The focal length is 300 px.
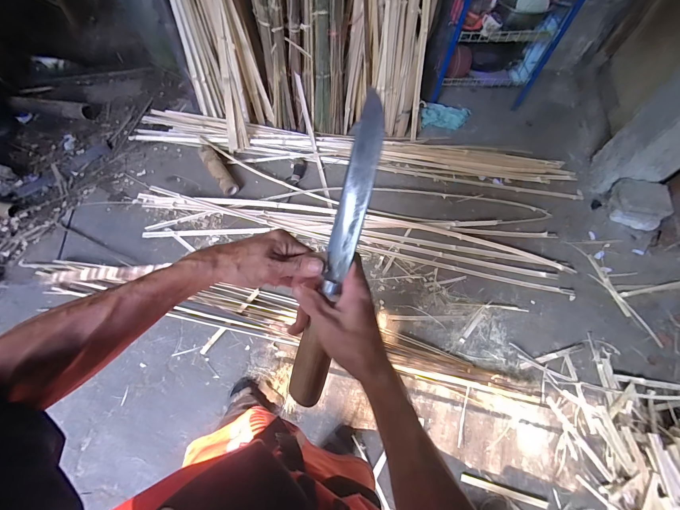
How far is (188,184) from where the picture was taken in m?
1.561

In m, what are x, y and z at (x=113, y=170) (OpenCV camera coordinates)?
(-1.205, -0.451, 1.618)

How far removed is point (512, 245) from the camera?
4.678ft

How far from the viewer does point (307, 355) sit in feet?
0.970

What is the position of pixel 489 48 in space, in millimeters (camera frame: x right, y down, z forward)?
(764, -1053, 1545)

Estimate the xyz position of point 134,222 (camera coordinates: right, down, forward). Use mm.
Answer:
(-992, -159, 1469)

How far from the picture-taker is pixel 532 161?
1579mm

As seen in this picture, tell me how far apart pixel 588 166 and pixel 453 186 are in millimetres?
704

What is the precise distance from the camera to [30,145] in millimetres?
1687

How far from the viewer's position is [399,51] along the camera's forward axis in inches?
55.09

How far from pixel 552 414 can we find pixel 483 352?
0.301 meters

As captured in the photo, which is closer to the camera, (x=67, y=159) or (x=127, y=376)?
(x=127, y=376)

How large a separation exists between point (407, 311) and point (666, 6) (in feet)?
6.229

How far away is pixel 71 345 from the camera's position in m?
0.243

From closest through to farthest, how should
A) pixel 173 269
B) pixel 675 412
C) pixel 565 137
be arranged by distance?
pixel 173 269 → pixel 675 412 → pixel 565 137

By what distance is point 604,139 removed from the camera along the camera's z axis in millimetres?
1596

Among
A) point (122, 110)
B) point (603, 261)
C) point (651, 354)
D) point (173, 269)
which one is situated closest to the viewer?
point (173, 269)

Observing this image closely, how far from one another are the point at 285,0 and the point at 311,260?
57.34 inches

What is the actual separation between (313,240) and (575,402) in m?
1.214

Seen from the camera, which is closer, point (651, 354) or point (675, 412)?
point (675, 412)

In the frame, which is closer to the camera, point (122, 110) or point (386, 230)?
point (386, 230)

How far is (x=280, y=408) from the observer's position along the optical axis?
1.129 m

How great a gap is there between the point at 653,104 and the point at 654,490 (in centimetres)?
141.6
